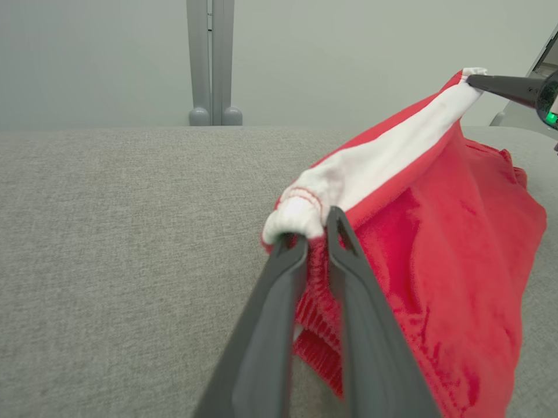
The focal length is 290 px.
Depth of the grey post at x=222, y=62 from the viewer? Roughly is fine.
21 in.
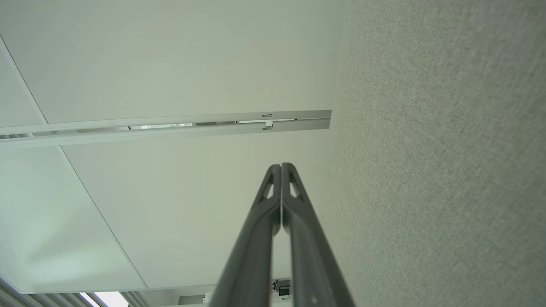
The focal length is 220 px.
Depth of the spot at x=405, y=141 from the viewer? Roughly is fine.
7 in.
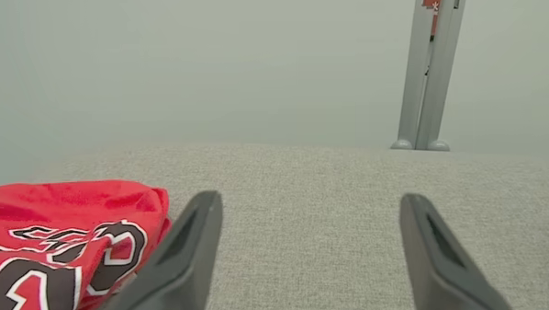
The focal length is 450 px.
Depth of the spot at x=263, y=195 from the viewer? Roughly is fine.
15 in.
